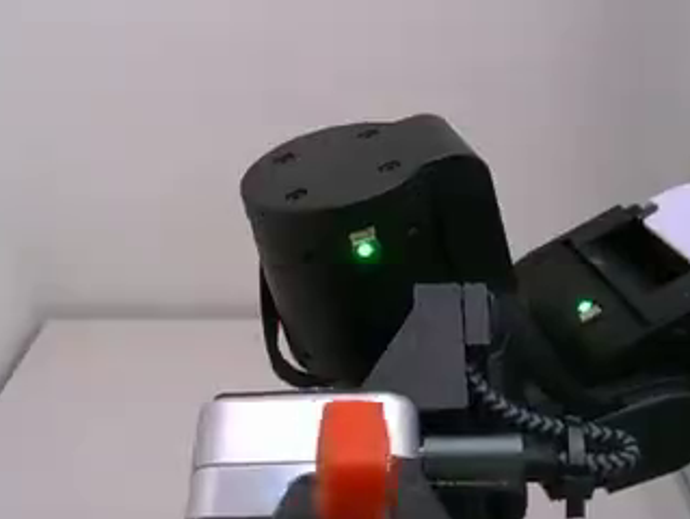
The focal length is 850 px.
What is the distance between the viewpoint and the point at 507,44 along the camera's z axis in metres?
0.858

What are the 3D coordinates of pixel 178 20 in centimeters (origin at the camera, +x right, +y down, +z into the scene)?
(-17.2, -24.7, 85.7)

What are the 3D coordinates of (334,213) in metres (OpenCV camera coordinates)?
(-0.003, -0.013, 0.232)

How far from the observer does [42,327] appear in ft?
3.334

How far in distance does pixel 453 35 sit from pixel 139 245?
42.9 centimetres

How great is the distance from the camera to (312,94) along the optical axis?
0.890 meters

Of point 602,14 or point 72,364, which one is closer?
point 602,14

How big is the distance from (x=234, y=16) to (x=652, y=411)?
2.288 ft

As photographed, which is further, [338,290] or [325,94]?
[325,94]

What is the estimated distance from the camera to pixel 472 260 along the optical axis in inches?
10.09

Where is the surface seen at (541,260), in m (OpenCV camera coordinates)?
(0.072, 0.000, 0.309)

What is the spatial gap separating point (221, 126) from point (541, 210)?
367 mm

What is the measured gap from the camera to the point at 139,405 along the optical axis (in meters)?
0.873

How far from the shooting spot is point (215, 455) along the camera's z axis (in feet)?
0.509

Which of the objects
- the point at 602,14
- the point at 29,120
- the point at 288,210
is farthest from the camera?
the point at 29,120

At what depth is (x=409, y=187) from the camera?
237 mm

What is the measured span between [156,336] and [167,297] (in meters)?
0.053

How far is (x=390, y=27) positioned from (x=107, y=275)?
0.443 metres

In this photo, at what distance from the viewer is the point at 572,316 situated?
279 mm

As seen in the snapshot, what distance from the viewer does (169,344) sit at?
971 mm

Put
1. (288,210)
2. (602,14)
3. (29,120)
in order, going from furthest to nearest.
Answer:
1. (29,120)
2. (602,14)
3. (288,210)

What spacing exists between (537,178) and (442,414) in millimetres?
794

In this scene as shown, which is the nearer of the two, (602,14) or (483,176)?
(483,176)
